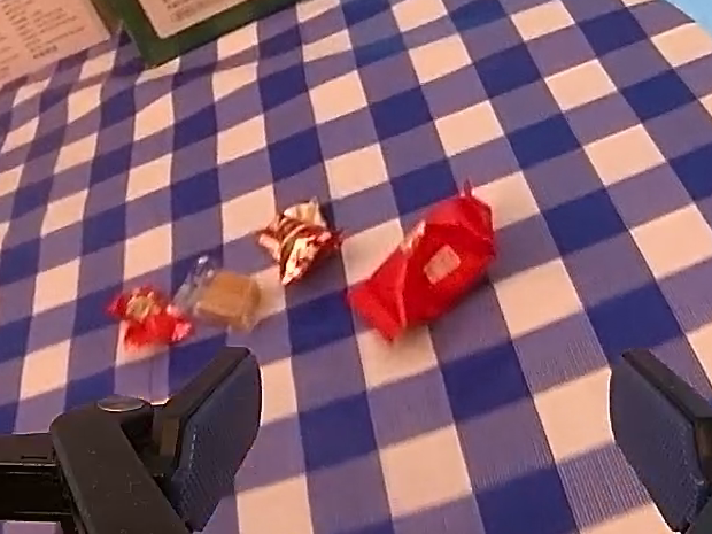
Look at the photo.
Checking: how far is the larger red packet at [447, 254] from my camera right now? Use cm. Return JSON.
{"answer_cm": 31.8}

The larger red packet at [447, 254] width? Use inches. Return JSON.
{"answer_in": 1.2}

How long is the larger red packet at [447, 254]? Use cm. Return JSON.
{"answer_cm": 6.2}

